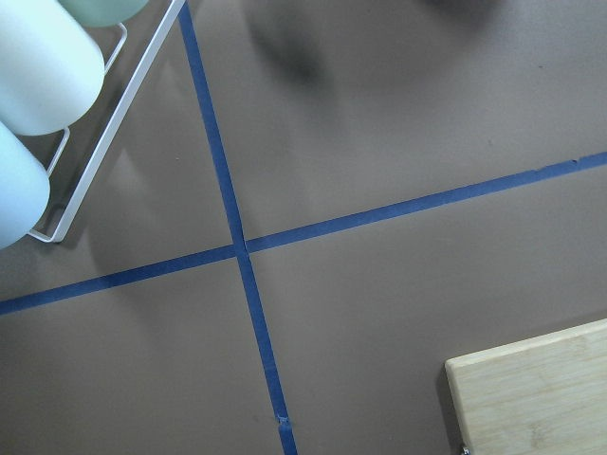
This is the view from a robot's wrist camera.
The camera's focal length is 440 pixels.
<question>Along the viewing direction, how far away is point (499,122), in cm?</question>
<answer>It's 34.3 centimeters away.</answer>
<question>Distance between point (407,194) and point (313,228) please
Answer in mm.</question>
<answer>Straight line: 77 millimeters.</answer>
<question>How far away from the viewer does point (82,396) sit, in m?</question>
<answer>Looks like 0.334 meters.</answer>
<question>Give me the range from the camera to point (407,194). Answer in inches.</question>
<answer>Depth: 13.4 inches.</answer>
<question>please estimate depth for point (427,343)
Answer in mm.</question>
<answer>About 337 millimeters.</answer>
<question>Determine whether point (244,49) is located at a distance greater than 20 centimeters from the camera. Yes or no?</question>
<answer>yes</answer>
